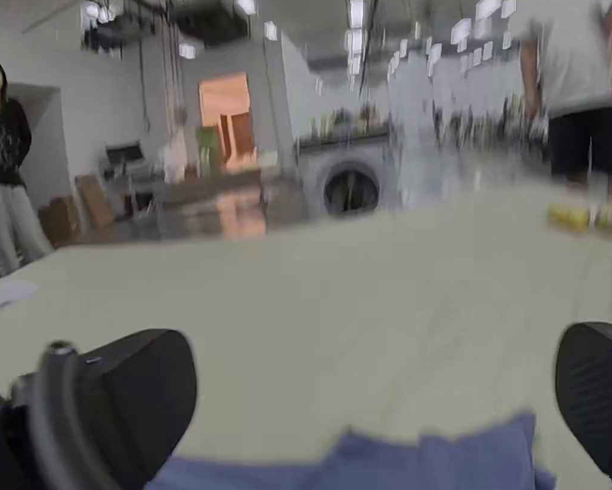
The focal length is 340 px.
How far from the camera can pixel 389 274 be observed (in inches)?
25.83

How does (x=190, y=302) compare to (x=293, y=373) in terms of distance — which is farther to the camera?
(x=190, y=302)

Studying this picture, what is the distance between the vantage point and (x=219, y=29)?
5.474m

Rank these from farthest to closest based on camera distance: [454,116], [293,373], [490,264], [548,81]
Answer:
1. [454,116]
2. [548,81]
3. [490,264]
4. [293,373]

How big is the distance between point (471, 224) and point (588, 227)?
30.1 cm

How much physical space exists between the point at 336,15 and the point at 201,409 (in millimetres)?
9189

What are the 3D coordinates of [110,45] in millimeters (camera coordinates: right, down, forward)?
(-4145, -3574, 5398)

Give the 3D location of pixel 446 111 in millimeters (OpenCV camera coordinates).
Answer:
(3427, -3244, 7433)

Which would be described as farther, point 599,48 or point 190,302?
point 599,48

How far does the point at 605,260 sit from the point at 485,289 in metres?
0.240

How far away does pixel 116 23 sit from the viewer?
4.697 meters

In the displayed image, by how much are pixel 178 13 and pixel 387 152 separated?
526.5cm

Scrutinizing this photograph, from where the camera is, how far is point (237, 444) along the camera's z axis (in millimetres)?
337

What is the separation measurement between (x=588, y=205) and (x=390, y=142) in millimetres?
1425

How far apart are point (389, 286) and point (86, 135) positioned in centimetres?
628.0

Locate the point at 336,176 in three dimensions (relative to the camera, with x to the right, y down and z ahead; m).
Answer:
(0.193, -0.430, 2.132)

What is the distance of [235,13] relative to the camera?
542.9 centimetres

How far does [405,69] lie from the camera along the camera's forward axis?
7374 mm

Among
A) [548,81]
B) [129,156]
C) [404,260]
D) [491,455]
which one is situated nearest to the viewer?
[491,455]

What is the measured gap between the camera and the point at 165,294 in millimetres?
757

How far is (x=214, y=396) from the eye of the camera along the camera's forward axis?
0.418 meters

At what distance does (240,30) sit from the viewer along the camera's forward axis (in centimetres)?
587.5

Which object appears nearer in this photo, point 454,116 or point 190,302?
point 190,302
